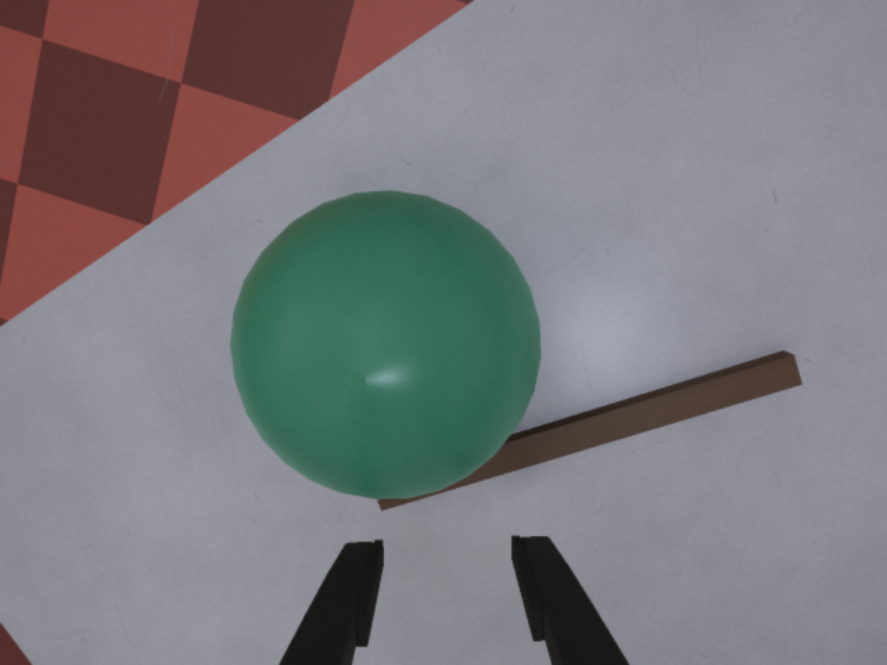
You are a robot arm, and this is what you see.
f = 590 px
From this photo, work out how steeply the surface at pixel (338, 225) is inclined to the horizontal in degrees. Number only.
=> 51
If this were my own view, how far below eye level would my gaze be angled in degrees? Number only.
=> 79
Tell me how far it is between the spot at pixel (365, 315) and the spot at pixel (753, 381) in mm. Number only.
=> 110
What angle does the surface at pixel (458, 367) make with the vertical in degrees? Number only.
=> 57
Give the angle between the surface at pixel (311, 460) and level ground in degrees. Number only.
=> 37
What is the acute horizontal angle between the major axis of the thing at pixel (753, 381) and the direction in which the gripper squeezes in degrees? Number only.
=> 18
